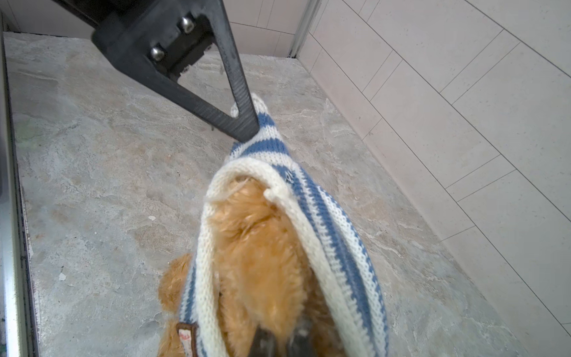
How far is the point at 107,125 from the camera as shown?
1.208ft

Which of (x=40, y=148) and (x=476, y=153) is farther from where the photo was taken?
(x=476, y=153)

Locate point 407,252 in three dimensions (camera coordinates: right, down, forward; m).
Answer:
(0.264, 0.154, 0.491)

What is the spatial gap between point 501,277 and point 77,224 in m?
0.80

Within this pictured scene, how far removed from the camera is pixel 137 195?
1.065ft

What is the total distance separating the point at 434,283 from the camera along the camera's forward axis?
1.558ft

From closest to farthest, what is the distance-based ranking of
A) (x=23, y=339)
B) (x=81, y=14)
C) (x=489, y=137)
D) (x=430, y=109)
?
(x=81, y=14), (x=23, y=339), (x=489, y=137), (x=430, y=109)

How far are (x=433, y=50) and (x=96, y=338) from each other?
2.493ft

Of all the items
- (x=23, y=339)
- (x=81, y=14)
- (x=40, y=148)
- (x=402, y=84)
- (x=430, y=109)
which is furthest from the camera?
(x=402, y=84)

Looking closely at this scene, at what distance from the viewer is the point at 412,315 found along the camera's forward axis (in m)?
0.41

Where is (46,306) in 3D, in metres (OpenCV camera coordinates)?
(-0.259, 0.129, 0.221)

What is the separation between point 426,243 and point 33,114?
2.580 ft

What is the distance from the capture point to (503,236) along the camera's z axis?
0.50 metres

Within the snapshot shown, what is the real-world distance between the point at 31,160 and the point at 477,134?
79.2 cm

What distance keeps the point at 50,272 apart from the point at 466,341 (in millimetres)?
670

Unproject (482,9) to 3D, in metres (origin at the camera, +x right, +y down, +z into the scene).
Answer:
(0.378, -0.304, 0.470)

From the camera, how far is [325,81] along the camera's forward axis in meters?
0.77

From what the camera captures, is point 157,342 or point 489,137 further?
point 489,137

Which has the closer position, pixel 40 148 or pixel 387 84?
pixel 40 148

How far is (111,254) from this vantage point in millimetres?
270

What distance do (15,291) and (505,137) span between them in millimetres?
791

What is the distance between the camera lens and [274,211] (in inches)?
3.80

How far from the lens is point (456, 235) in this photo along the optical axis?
1.838 ft
